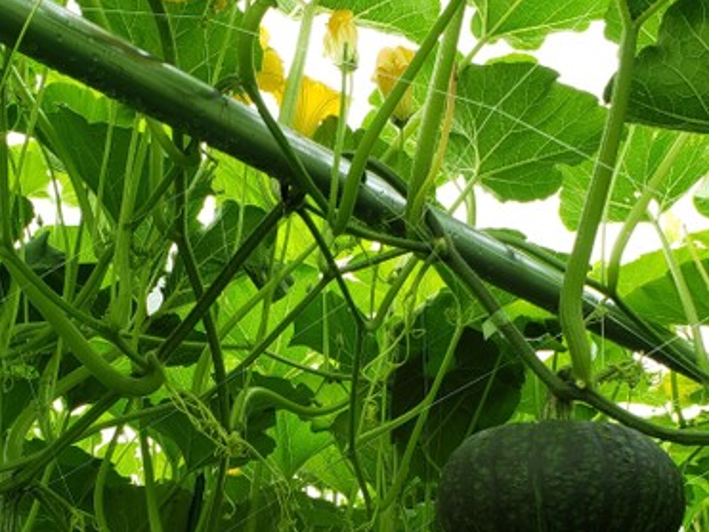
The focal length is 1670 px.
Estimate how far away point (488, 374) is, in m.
1.628
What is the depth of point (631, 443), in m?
1.198
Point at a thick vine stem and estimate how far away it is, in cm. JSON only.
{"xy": [597, 215], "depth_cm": 112.5}
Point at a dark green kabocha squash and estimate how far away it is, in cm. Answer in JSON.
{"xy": [558, 500], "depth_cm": 117.8}
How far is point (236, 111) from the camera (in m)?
1.153
